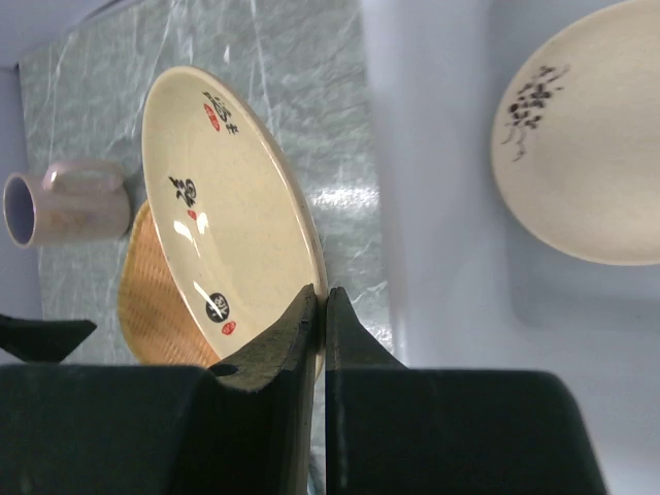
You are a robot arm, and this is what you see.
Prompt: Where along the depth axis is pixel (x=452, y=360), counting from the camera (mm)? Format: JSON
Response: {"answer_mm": 228}

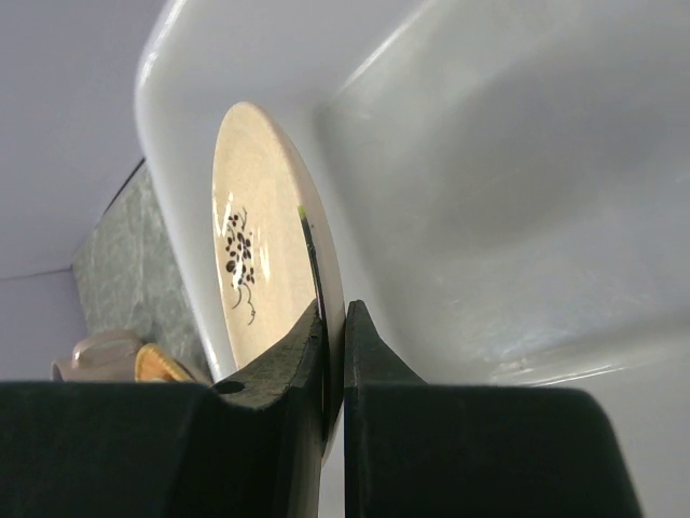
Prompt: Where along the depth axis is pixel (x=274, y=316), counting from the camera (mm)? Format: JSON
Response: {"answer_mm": 211}

